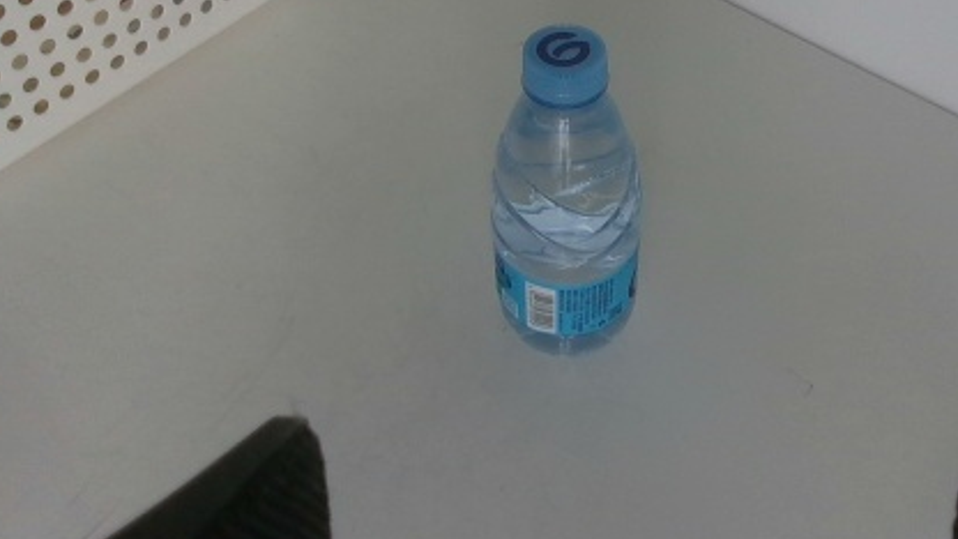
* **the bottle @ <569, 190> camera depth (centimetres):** 40
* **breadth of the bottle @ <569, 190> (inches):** 2
